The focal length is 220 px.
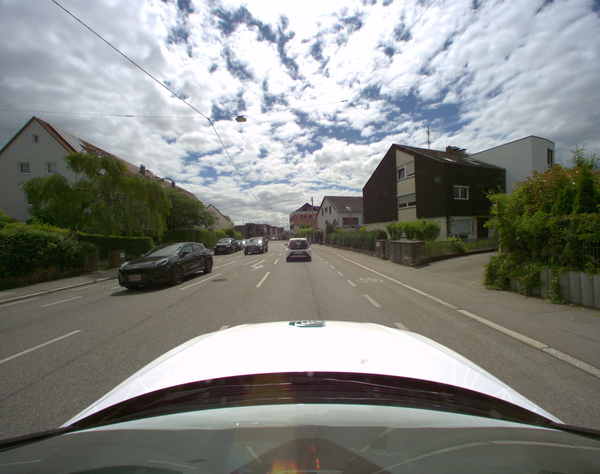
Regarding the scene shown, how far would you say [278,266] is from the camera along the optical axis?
38.6 feet

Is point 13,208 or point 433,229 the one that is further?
point 13,208

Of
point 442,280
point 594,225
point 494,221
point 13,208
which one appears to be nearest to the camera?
point 594,225

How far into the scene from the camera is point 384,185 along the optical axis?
78.6 feet

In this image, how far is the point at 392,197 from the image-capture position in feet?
74.4

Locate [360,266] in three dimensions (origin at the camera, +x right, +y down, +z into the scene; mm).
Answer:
(2841, 1541, 11216)

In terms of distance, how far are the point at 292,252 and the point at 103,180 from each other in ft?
43.5

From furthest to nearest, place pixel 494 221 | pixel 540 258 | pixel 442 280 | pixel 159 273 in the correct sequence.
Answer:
pixel 159 273
pixel 442 280
pixel 494 221
pixel 540 258

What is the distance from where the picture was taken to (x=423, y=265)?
10202mm

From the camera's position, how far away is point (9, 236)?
8.20m

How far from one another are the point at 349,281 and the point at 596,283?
5.16 m

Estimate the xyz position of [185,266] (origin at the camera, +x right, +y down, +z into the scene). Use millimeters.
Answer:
(-4453, 1137, 8418)

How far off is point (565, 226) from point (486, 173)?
18.8 meters

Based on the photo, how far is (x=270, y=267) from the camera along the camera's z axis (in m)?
11.5

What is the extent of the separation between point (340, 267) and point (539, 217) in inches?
289

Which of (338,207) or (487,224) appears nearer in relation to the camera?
(487,224)

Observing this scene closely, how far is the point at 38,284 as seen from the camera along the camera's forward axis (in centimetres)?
911

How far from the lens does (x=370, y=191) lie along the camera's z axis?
2615 centimetres

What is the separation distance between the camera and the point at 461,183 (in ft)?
60.0

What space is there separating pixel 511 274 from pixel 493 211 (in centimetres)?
161

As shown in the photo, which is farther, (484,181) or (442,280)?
(484,181)

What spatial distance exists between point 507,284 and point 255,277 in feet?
24.8

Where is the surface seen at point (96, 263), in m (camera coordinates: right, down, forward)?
(-11.13, 1.45, 12.02)
